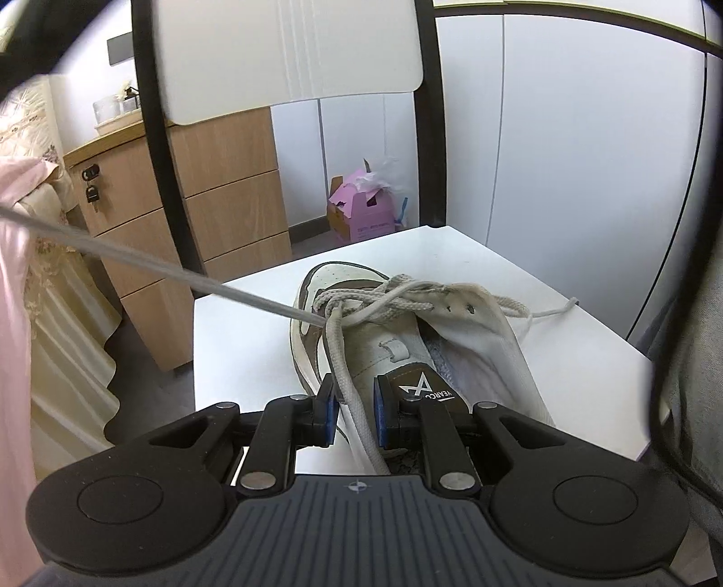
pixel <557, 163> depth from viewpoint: 46.3 cm
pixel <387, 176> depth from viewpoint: 82.5 cm
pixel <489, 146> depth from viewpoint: 57.3 cm
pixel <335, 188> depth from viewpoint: 95.7 cm
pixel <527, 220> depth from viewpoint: 57.1 cm
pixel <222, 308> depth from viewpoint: 33.7 cm
